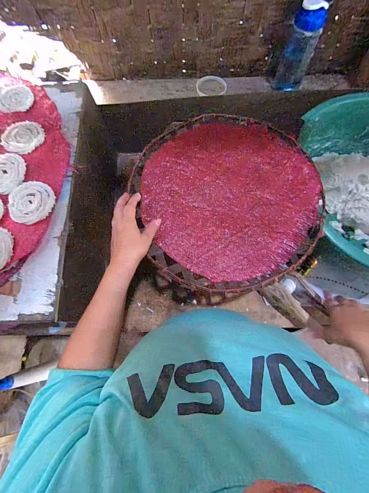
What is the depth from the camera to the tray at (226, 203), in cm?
47.3
